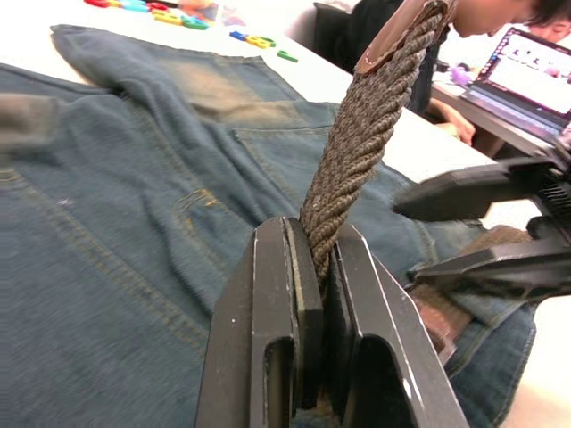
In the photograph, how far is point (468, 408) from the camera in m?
0.17

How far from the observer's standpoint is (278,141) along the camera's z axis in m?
0.34

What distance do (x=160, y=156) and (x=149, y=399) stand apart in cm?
16.8

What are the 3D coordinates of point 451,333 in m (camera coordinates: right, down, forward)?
(0.086, 0.062, 0.178)

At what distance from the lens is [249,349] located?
56 millimetres

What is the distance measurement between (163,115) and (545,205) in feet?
0.85

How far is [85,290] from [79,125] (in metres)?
0.13

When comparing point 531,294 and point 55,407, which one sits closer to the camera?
point 55,407

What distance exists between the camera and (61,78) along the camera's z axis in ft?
0.98

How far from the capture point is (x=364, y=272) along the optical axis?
2.64 inches

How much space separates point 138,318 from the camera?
15.6 centimetres

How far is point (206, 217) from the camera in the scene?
218 mm

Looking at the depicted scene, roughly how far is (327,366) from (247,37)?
678 millimetres

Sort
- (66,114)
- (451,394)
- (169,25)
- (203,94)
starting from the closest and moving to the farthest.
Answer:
(451,394), (66,114), (203,94), (169,25)

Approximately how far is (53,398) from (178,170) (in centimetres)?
15.7

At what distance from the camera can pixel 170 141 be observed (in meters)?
0.27

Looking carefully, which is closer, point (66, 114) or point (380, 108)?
point (380, 108)

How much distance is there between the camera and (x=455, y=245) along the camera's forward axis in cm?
27.4

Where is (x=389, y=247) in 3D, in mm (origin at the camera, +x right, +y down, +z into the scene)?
(80, 26, 264)

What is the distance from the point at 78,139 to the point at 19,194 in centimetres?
6.1

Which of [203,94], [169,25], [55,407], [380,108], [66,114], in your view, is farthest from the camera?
[169,25]

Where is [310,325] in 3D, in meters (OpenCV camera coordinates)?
(0.005, 0.020, 0.062)

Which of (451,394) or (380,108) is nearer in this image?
(451,394)
